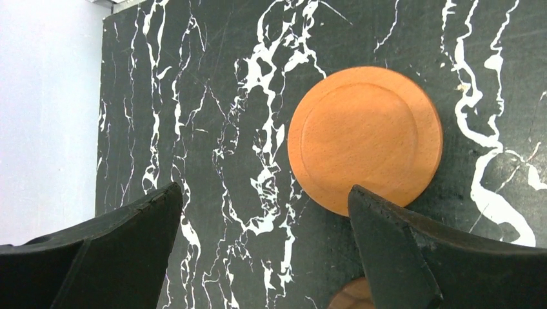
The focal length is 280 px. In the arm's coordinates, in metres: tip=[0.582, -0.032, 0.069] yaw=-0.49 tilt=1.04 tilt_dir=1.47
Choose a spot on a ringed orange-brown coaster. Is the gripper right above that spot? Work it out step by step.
Ringed orange-brown coaster: at (365, 138)
Where the gripper would land: (300, 186)
Gap right in the picture: about 0.043 m
Gap up in the picture: about 0.030 m
Picture right, in the arm's axes = (cos(yaw), sin(yaw)) = (cos(-0.49), sin(-0.49)) = (0.882, -0.471)
Picture up, in the arm's axes = (-sin(yaw), cos(yaw)) = (0.471, 0.882)
Move = gap right * picture right + gap up * picture up = 0.043 * (0.882, -0.471) + 0.030 * (0.471, 0.882) = (0.052, 0.006) m
Goal = tip + move = (0.582, -0.032) + (0.052, 0.006) = (0.634, -0.026) m
Length of the move = sqrt(0.052^2 + 0.006^2) = 0.052 m
Lined up (within 0.02 m)? 0.052 >= 0.02, so no
